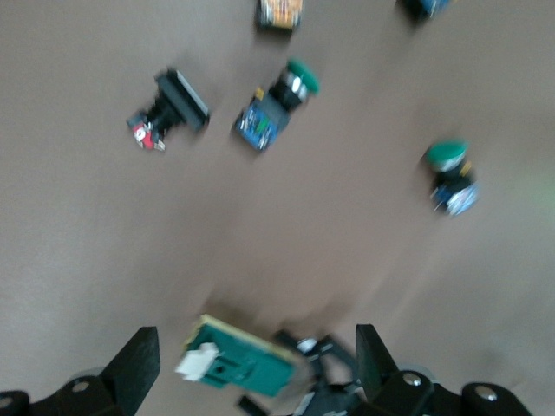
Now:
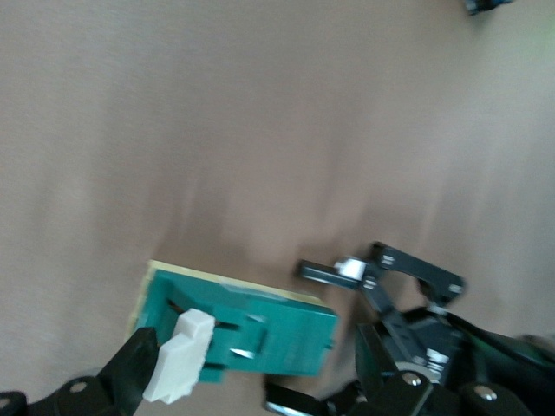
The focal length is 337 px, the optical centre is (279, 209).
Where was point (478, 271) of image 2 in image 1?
[404, 360]
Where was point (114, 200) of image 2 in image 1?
[194, 282]
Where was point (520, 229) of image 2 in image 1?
[445, 339]
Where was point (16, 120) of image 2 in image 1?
[161, 240]
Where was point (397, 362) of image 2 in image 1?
[319, 405]
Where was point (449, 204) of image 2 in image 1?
[392, 315]
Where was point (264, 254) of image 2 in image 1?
[263, 322]
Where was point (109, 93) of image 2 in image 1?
[206, 233]
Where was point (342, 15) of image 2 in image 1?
[345, 202]
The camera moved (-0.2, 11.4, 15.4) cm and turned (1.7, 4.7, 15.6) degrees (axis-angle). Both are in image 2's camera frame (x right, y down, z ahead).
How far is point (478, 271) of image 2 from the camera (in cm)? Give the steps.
Match in image 1: (404, 360)
Lens distortion: small
Corrected for the turn = (404, 360) rotated by (-1.7, -4.7, -15.6) degrees = (411, 332)
Shift in x = 411 − 478 = -67 px
Pixels from centre = 411 − 279 = 132 px
Depth = (focal length × move right − pixels from centre × move ahead) / shift = (337 × (-0.2) − 132 × 15.4) / (-67) = (-67.4 − 2032.8) / (-67) = -2100.2 / (-67) = 31.3 cm
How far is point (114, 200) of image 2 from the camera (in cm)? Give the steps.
Match in image 1: (194, 282)
Lens distortion: small
Corrected for the turn = (194, 282) rotated by (-1.7, -4.7, -15.6) degrees = (189, 319)
Shift in y = 319 − 200 = 119 px
Pixels from centre = 319 − 209 = 110 px
Depth = (focal length × move down − pixels from centre × move ahead) / shift = (337 × 11.4 − 110 × 15.4) / 119 = (3841.8 − 1694) / 119 = 2147.8 / 119 = 18.0 cm
